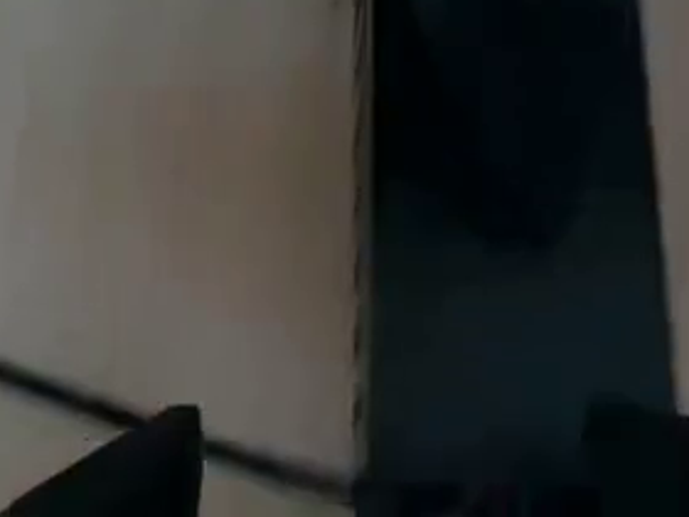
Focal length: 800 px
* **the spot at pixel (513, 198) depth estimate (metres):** 0.15
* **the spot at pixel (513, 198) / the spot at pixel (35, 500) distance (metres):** 0.11
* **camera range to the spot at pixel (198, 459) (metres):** 0.09
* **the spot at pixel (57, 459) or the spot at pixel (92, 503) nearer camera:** spot at pixel (92, 503)
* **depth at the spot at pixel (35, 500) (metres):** 0.07
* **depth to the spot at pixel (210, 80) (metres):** 0.20
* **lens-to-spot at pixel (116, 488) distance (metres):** 0.07
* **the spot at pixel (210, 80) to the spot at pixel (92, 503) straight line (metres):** 0.15
